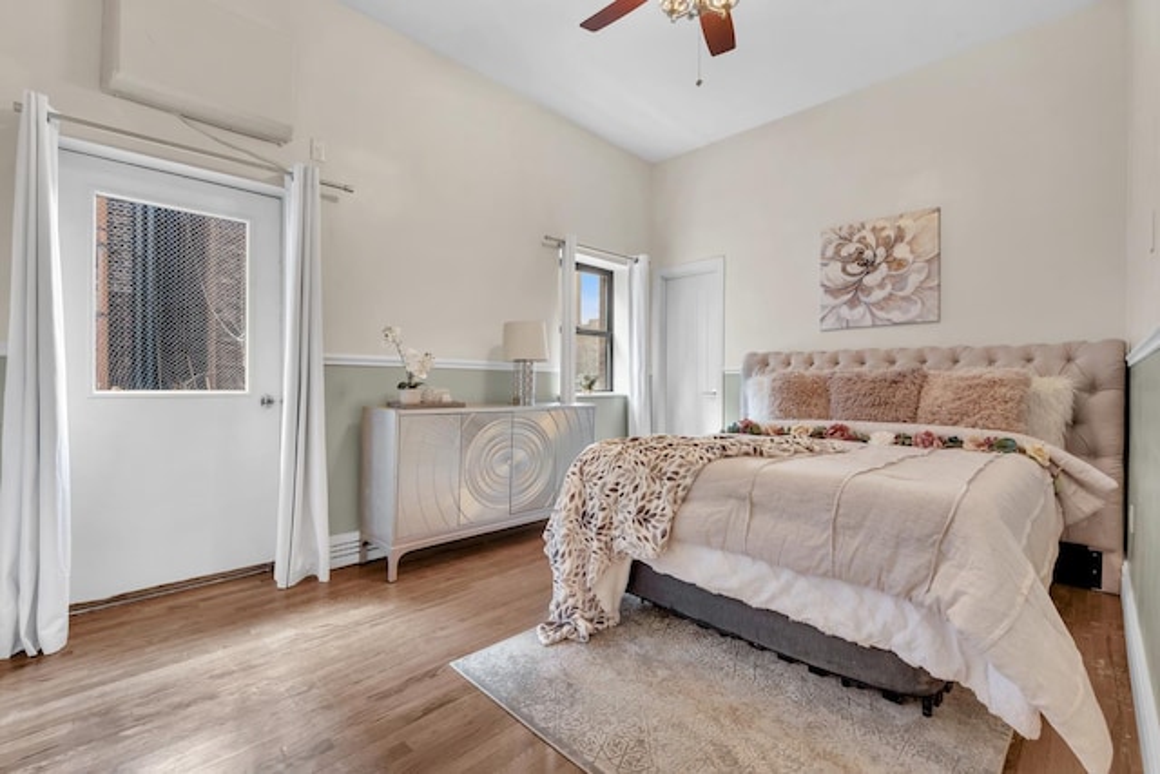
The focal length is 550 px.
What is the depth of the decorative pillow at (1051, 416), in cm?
279.5
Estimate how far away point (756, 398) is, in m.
3.902
